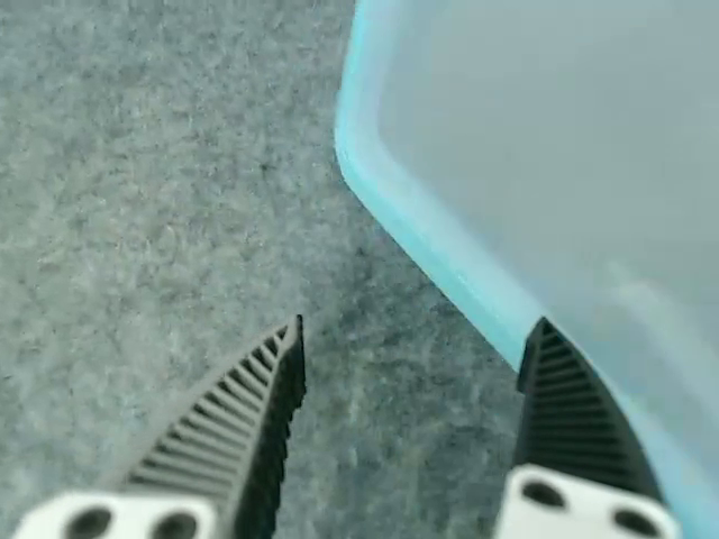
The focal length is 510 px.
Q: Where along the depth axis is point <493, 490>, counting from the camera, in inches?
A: 5.8 inches
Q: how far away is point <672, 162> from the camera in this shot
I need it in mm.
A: 149 millimeters
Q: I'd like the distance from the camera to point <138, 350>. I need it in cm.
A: 16.5 centimeters
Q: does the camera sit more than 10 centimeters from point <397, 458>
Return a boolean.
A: true
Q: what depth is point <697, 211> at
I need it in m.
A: 0.145 meters
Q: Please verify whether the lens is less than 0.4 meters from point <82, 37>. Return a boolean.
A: true
